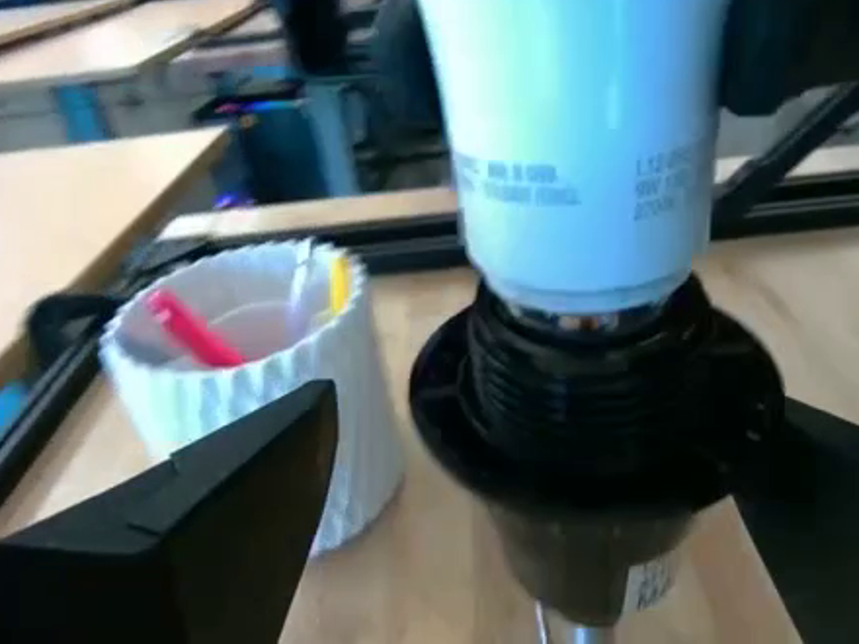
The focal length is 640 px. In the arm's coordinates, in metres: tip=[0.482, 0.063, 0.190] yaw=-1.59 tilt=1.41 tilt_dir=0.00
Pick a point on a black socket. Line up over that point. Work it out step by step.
Black socket: pixel (590, 401)
Going straight down, the gripper lands: below the image
Gap right in the image ≈ 0.006 m
Gap up in the image ≈ -0.025 m (measured parallel to the ground, though from here the point appears above the landing spot)
Image right, in the arm's axes = (cos(yaw), sin(yaw)) = (cos(-1.59), sin(-1.59)) = (-0.019, -1.000)
Image up, in the arm's axes = (-sin(yaw), cos(yaw)) = (1.000, -0.019)
Move = gap right × image right + gap up × image up = 0.006 × (-0.019, -1.000) + (-0.025) × (1.000, -0.019) = (-0.025, -0.006) m
New position = tip + move = (0.482, 0.063) + (-0.025, -0.006) = (0.457, 0.057) m
Distance to move = √((-0.025)² + (-0.006)²) = 0.026 m
Lined up before the move (within 0.02 m)? 0.026 ≥ 0.02, so no
